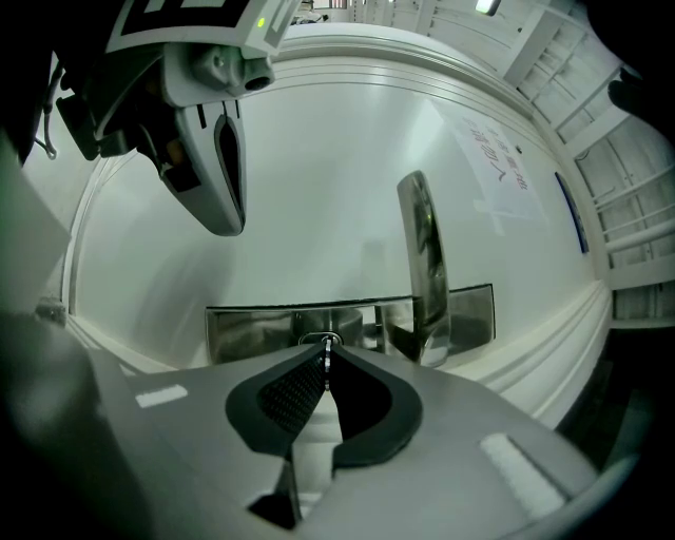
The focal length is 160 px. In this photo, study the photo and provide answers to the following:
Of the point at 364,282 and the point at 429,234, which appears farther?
the point at 364,282

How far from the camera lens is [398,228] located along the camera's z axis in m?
0.161

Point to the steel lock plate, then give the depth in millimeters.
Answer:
(254, 326), 133 millimeters

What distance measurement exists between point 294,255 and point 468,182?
25.9 centimetres

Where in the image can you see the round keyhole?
(321, 340)

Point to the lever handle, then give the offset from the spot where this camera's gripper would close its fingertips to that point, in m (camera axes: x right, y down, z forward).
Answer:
(425, 264), offset (0.061, -0.055, -0.018)

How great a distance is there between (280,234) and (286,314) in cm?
8.1

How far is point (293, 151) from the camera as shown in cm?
17.9

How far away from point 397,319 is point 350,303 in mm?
44

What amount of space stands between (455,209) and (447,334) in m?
0.167

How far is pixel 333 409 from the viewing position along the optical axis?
0.351 ft

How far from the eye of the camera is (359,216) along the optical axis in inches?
6.40

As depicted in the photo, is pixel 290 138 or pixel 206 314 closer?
pixel 206 314

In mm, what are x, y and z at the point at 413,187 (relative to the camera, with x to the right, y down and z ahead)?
(53, -54, 94)

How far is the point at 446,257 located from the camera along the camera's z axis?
0.509 feet

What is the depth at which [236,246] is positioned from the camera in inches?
6.11

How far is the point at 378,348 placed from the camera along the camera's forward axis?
4.89 inches

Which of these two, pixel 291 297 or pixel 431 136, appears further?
pixel 431 136

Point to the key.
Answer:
(327,361)

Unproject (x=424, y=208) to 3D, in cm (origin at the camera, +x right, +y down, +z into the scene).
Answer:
(5.6, -3.7, 9.0)

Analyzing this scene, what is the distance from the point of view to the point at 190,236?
156 millimetres
